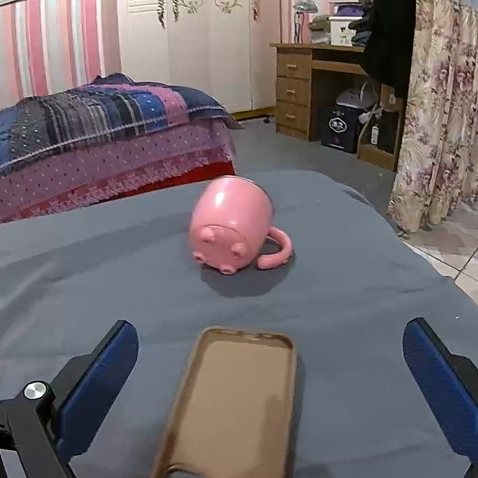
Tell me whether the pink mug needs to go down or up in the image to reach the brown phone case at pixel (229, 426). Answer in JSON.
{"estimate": "down"}

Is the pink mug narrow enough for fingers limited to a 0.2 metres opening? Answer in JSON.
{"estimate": true}

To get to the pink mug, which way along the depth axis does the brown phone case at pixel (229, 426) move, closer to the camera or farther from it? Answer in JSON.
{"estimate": "farther"}

